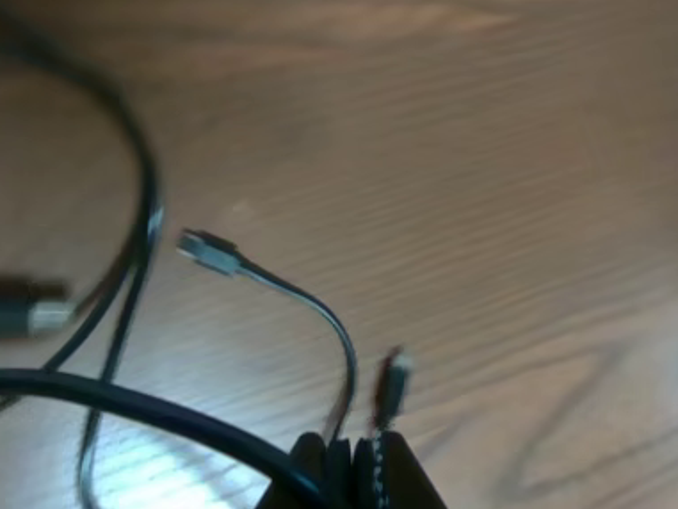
Give me the range from the camera to the point at 477,260.
[A] 61 millimeters
[B] 281 millimeters
[C] 131 millimeters
=> B
How far is the point at 419,321 from me, looking through this camera?
[A] 153 millimeters
[B] 843 millimeters
[C] 270 millimeters
[D] 477 millimeters
=> C
Along the viewing direction, how far away is the point at 415,435?
[A] 272 millimeters
[B] 814 millimeters
[C] 1409 millimeters
[D] 470 millimeters
=> A
How far is the point at 410,134 from me, looking through this camera?
[A] 92 millimeters
[B] 157 millimeters
[C] 266 millimeters
[D] 453 millimeters
=> C
Estimate the distance from the camera to the point at 344,244.
[A] 256 millimeters
[B] 2301 millimeters
[C] 532 millimeters
[D] 1107 millimeters
=> A
